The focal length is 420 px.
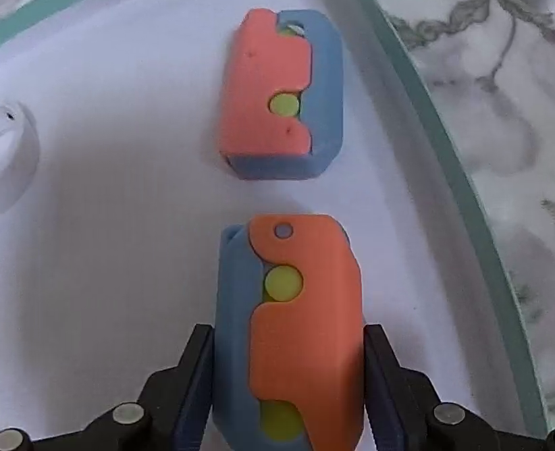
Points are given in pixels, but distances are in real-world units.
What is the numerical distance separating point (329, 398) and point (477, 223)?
0.212ft

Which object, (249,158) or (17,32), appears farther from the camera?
(17,32)

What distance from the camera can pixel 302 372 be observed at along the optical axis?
0.335 feet

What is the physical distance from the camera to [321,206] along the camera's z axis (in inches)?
5.74

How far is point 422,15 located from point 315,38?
6.5 cm

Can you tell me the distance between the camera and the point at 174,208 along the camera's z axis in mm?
155

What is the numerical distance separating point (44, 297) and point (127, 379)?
0.05m

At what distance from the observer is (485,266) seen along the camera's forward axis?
111 millimetres

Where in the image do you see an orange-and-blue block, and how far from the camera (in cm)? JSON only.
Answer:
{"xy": [296, 339], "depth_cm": 10.5}

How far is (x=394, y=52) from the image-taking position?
0.14 m

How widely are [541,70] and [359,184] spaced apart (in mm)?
107

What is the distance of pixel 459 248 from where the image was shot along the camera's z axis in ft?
0.42

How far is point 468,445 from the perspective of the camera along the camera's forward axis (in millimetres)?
64

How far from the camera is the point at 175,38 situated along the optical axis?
18.4cm

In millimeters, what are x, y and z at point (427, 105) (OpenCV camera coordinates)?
(48, -39, 124)

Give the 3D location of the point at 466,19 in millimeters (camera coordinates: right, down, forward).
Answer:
(90, -99, 166)

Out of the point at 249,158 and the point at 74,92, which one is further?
the point at 74,92

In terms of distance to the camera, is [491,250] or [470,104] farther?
[470,104]
